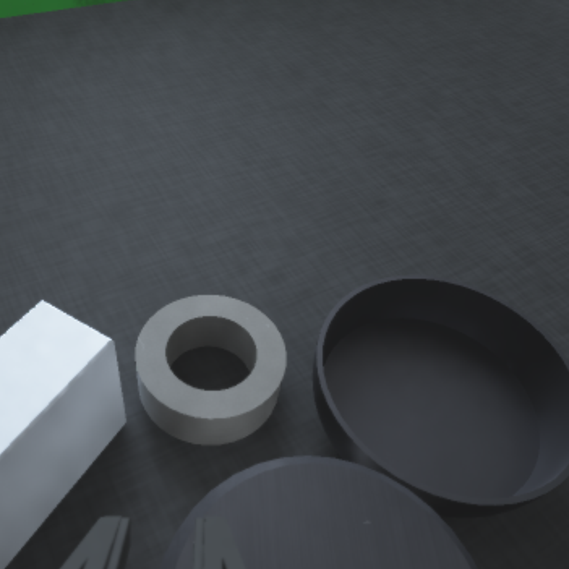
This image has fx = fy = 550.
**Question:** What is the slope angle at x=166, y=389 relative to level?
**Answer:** About 0 deg.

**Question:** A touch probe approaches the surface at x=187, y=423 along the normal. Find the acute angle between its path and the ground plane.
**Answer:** About 1 deg.

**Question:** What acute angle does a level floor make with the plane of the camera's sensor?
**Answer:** About 43 deg.

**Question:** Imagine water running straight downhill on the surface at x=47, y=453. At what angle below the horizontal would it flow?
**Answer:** About 90 deg.

